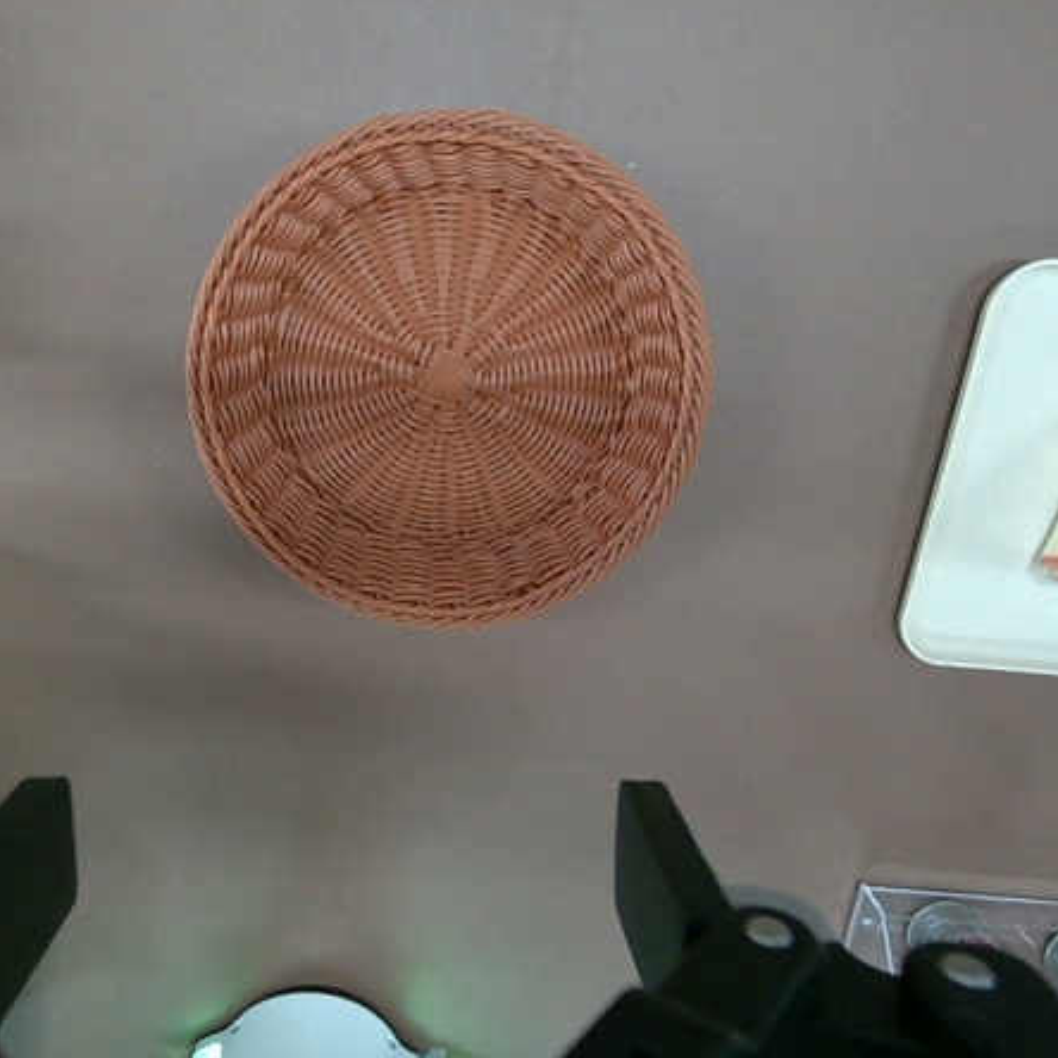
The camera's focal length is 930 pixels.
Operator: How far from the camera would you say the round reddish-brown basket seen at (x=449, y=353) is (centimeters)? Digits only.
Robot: 55.5
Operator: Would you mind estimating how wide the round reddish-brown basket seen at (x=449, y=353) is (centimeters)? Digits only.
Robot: 28.8
